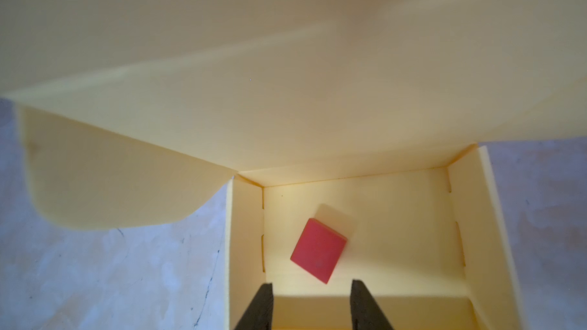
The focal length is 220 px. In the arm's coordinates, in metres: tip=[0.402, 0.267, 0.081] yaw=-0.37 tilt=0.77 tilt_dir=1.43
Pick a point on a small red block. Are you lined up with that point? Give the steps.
Small red block: at (317, 252)
Spot straight below the gripper: (325, 279)
Offset right in the image ≈ -0.006 m
Offset up in the image ≈ 0.016 m
Image right, in the arm's axes = (cos(yaw), sin(yaw)) = (cos(-0.37), sin(-0.37)) = (0.932, -0.362)
Image up, in the arm's axes = (-sin(yaw), cos(yaw)) = (0.362, 0.932)
Move = offset right · image right + offset up · image up = -0.006 · (0.932, -0.362) + 0.016 · (0.362, 0.932) = (0.000, 0.017) m
New position = tip + move = (0.402, 0.267) + (0.000, 0.017) = (0.402, 0.284) m
Length of the move = √(0.000² + 0.017²) = 0.017 m
Lined up (within 0.02 m)? 0.017 < 0.02, so yes
